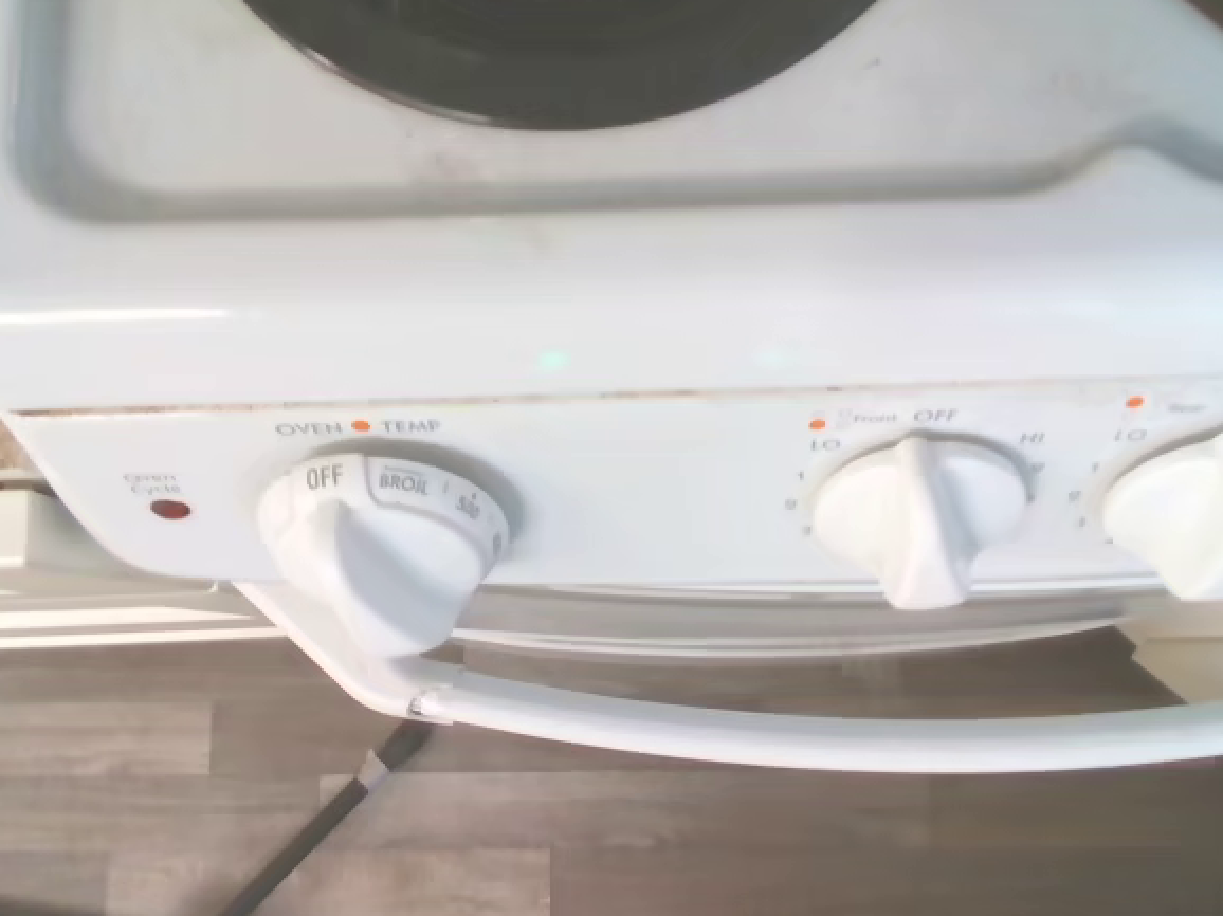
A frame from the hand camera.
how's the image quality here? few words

bright, washed out, a bit soft

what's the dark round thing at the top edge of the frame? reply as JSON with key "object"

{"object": "stove burner"}

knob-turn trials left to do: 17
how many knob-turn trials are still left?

There are 17 knob-turn trials left.

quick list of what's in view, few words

white stove, burner, control knobs, door handle, dark rod, wood-look floor

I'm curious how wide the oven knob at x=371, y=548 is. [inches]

2.1 inches.

